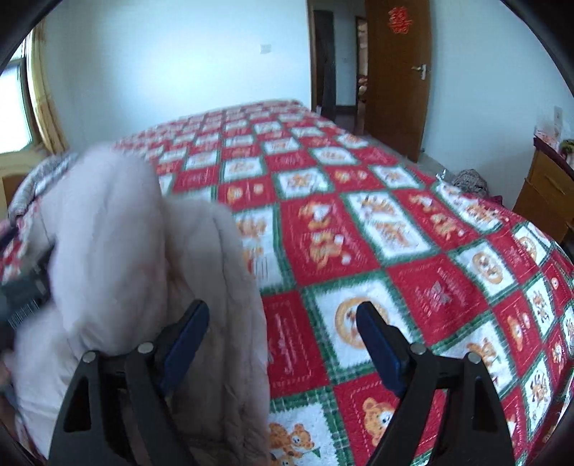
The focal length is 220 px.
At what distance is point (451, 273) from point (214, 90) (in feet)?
7.264

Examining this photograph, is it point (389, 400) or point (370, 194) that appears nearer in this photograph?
point (389, 400)

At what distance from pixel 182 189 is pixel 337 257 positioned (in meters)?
0.317

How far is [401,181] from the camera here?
360mm

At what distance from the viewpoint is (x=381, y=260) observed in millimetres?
234

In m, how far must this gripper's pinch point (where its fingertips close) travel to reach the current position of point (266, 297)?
0.088

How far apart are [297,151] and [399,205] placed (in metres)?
0.261

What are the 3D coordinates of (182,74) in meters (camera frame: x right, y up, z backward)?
(-0.905, 1.573, -1.421)

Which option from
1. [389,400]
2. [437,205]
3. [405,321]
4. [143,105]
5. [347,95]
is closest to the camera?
[389,400]

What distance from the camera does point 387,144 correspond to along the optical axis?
2075 millimetres

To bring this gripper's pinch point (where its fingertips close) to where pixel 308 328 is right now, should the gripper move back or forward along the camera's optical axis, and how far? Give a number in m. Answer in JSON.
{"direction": "forward", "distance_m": 0.059}

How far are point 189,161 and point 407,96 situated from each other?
7.016 feet

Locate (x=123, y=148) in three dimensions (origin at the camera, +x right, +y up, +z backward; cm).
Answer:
(-76.0, 47.0, -79.2)

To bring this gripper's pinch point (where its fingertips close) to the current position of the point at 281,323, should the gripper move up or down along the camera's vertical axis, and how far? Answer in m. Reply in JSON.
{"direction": "down", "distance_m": 0.036}

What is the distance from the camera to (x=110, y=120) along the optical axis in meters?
1.439

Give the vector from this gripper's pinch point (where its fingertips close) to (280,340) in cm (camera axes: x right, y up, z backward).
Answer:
(-0.2, -4.8, -5.3)

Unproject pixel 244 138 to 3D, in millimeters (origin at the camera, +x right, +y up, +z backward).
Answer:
(-100, 298, -560)

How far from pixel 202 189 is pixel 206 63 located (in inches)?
76.81

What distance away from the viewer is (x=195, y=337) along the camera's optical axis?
0.283ft

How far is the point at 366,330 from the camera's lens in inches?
3.59

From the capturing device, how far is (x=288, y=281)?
0.226m

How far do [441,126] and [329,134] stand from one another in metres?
1.669

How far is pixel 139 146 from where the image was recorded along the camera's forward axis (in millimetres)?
728

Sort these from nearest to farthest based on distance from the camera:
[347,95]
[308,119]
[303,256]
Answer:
[303,256] → [308,119] → [347,95]

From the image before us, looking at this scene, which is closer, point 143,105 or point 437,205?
point 437,205

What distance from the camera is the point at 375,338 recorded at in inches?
3.22
